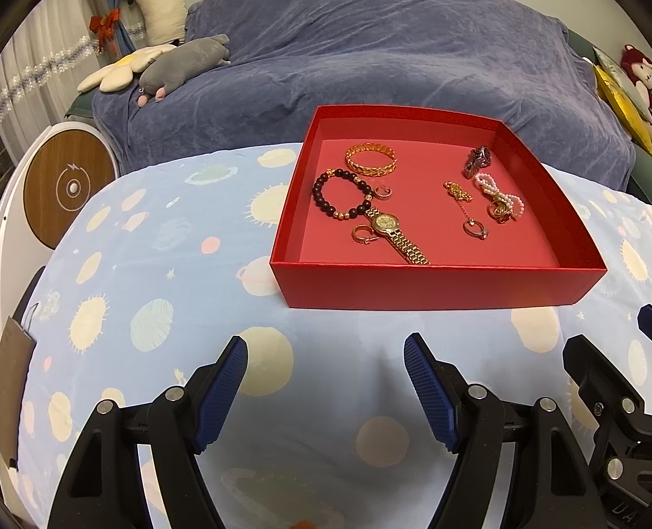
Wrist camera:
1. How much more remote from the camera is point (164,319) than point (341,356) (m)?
0.025m.
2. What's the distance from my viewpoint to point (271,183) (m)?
0.266m.
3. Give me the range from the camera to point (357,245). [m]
0.204m.
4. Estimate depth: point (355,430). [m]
0.125m.
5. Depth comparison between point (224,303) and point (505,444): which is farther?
Point (224,303).
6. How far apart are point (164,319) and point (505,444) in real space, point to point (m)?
0.256m.
